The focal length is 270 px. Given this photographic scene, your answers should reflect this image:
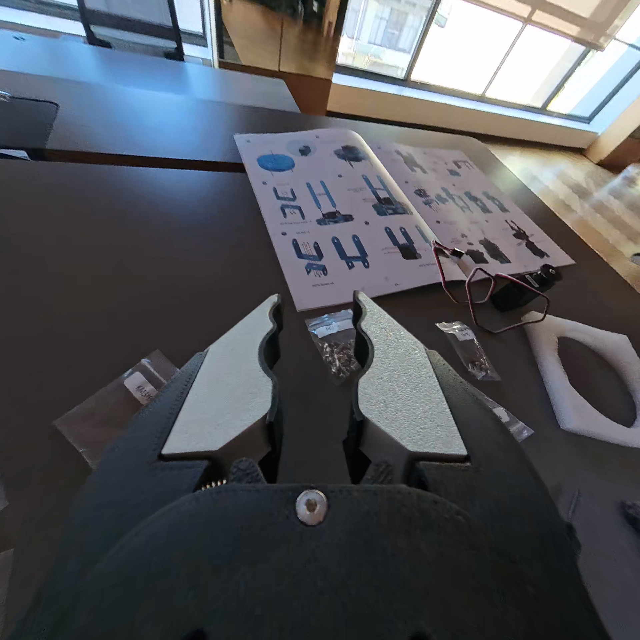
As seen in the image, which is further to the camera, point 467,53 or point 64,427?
point 467,53

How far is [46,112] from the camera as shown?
0.291 meters

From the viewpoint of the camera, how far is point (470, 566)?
43 mm

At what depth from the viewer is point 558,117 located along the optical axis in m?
4.173

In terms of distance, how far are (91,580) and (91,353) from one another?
174 mm

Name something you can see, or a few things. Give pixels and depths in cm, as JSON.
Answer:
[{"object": "black servo", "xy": [512, 295], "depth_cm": 27.2}, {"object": "open instruction booklet", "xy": [390, 222], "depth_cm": 31.1}, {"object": "dark table", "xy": [120, 259], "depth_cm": 21.6}]

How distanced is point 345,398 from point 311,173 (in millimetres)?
281

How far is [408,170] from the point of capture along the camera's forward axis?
1.332 feet

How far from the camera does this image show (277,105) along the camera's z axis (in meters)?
1.343

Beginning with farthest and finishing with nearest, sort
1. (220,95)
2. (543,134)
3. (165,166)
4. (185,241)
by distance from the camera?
(543,134) > (220,95) > (165,166) > (185,241)

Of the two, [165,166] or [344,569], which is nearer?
[344,569]

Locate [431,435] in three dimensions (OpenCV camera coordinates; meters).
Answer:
(0.028, 0.029, 0.066)

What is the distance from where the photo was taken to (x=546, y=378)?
0.245m

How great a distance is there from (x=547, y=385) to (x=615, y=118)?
660.6 cm

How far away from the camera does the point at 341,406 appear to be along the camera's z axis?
0.635ft

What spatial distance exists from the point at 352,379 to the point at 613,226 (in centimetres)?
477.1

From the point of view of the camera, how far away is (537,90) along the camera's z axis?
370.8cm

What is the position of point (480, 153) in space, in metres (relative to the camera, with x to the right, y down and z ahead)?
(0.313, -0.324, 0.523)
